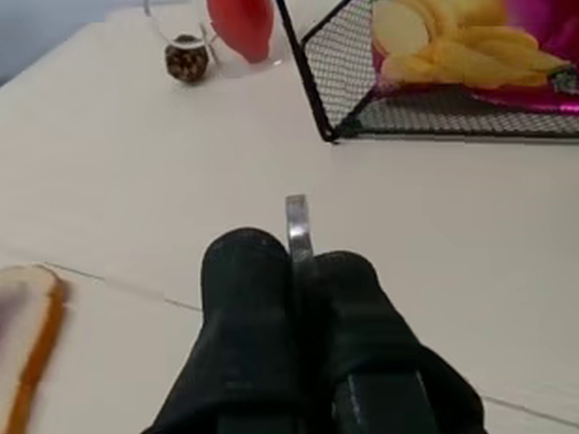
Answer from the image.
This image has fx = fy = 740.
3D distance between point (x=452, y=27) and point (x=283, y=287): 12.6 in
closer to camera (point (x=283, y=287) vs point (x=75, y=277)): Point (x=283, y=287)
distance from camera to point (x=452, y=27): 15.1 in
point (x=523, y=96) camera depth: 15.9 in
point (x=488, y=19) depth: 14.7 in
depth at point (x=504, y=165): 15.4 in
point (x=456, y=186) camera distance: 15.4 in
